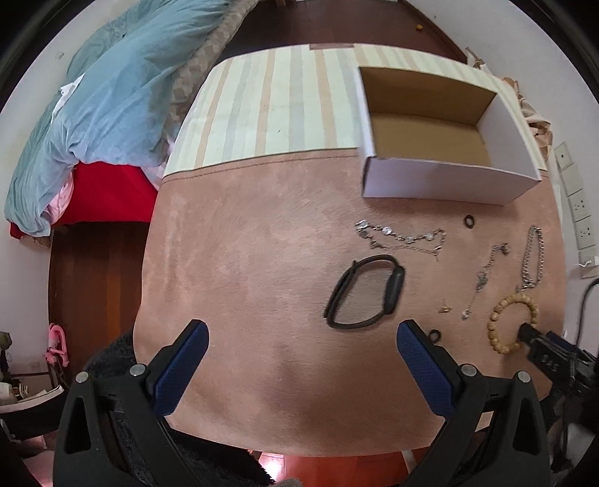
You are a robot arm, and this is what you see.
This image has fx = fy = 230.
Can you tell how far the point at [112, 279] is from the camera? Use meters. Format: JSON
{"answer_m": 0.783}
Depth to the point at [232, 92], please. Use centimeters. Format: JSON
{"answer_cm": 27.2}
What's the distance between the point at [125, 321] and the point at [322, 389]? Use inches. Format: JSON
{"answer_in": 37.4}
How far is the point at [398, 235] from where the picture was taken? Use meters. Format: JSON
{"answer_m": 0.199}
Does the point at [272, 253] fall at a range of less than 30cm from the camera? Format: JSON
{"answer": true}
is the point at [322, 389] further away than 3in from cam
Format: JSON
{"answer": true}
